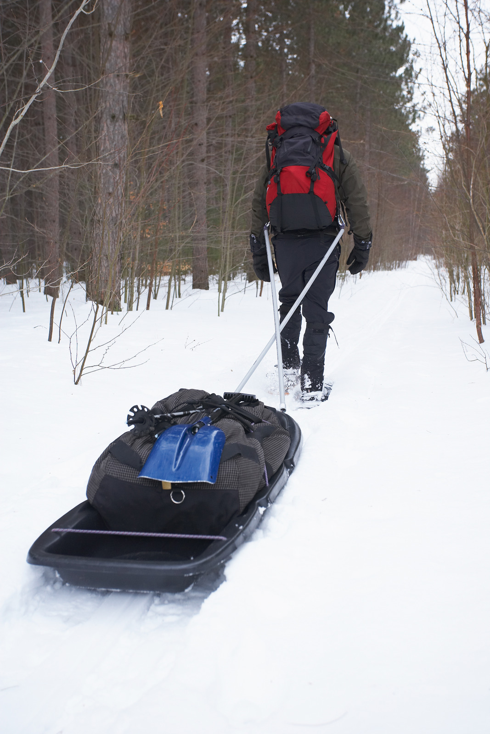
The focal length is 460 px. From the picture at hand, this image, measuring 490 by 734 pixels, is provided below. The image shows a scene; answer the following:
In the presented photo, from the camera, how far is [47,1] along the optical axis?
29.6ft

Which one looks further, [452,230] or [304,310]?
[452,230]

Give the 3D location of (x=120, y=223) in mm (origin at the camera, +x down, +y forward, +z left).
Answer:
(-1457, 4672, 1268)

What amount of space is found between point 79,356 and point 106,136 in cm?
397

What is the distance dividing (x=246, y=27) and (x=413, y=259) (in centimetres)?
3497

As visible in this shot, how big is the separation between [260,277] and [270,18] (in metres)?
13.8

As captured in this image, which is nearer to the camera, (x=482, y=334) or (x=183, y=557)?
(x=183, y=557)

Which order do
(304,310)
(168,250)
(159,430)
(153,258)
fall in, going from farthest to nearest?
1. (168,250)
2. (153,258)
3. (304,310)
4. (159,430)

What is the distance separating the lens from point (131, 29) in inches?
266

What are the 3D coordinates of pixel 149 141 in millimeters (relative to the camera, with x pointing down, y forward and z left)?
(-3865, 7863, 1624)

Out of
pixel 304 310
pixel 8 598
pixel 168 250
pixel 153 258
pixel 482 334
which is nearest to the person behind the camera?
pixel 8 598

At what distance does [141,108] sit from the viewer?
31.5 ft

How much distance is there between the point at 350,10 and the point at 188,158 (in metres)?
9.99

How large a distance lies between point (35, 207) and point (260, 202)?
38.1 feet

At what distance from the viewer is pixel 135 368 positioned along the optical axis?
14.0ft

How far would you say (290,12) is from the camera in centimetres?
1391

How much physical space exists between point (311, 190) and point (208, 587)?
2.62 meters

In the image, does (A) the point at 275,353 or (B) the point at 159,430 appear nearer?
(B) the point at 159,430

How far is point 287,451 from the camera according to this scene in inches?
92.8

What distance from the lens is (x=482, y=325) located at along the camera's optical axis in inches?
248

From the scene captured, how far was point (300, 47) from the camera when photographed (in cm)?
1501

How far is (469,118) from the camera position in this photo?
14.5ft

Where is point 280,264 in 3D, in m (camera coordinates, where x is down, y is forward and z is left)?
(-0.81, 3.61, -0.28)
